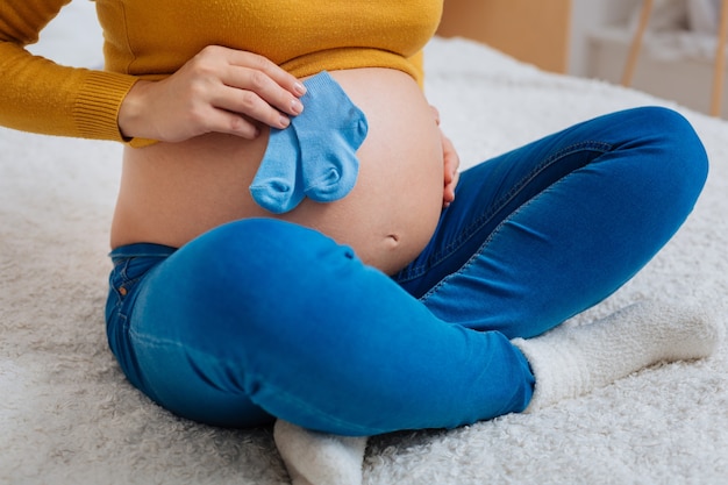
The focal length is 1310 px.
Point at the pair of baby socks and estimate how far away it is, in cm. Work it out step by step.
Pixel: (312, 150)
Edge pixels: (273, 212), (347, 95)
Size in pixels = √((347 - 273)² + (212 - 95)²) = 138 px
Physical size ≈ 13.7 cm
Depth = focal length · physical size / size in pixels = 1310 · 13.7 / 138 = 130.1 cm
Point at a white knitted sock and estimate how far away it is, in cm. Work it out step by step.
Pixel: (614, 348)
Edge pixels: (533, 371), (716, 322)
Size in pixels = √((716 - 533)² + (371 - 322)²) = 189 px
Physical size ≈ 19.7 cm
Depth = focal length · physical size / size in pixels = 1310 · 19.7 / 189 = 136.5 cm
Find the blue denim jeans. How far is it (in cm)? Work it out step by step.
Pixel: (419, 318)
Edge pixels: (130, 378), (698, 192)
Size in pixels = √((698 - 130)² + (378 - 192)²) = 598 px
Physical size ≈ 56.3 cm
Depth = focal length · physical size / size in pixels = 1310 · 56.3 / 598 = 123.3 cm
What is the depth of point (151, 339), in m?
1.195
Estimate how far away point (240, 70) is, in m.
1.279
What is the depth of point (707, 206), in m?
1.730
